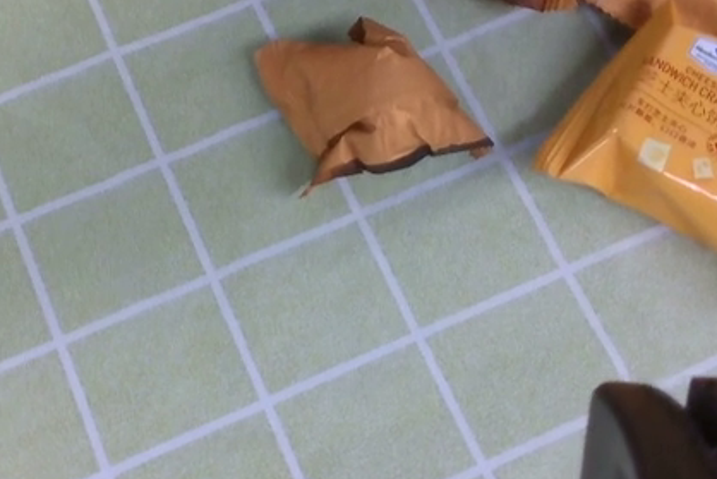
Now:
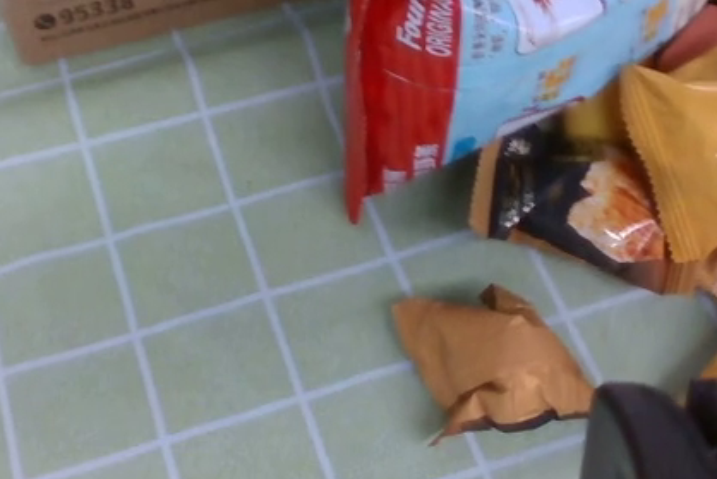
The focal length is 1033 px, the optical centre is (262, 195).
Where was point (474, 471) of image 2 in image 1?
[348, 218]
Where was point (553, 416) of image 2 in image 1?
[427, 152]
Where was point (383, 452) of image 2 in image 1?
[253, 209]
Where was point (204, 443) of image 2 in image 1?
[59, 219]
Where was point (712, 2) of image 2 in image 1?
out of view
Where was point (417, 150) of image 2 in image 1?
out of view
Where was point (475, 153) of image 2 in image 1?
out of view
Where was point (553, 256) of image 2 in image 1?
out of view
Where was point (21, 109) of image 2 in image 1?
out of view
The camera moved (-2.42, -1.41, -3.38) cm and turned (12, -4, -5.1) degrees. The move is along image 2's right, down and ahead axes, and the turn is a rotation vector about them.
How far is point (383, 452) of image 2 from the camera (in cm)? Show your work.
Same point in image 1: (253, 209)
Lens distortion: small
Without the rotation = (253, 209) rotated by (-12, 4, 5.1) degrees = (315, 432)
Parallax in x = 315 - 383 = -68 px
Pixels from centre = 315 - 262 = 53 px
Depth = (focal length * move right - pixels from centre * move ahead) / parallax = (1033 * (-2.42) - 53 * (-3.38)) / (-68) = (-2499.86 - (-179.14)) / (-68) = -2320.72 / (-68) = 34.1 cm
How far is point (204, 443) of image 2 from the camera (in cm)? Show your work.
Same point in image 1: (59, 219)
Lens distortion: small
Without the rotation = (59, 219) rotated by (-12, 4, 5.1) degrees = (118, 423)
Parallax in x = 118 - 204 = -86 px
Pixels from centre = 118 - 262 = -144 px
Depth = (focal length * move right - pixels from centre * move ahead) / parallax = (1033 * (-2.42) - (-144) * (-3.38)) / (-86) = (-2499.86 - 486.72) / (-86) = -2986.58 / (-86) = 34.7 cm
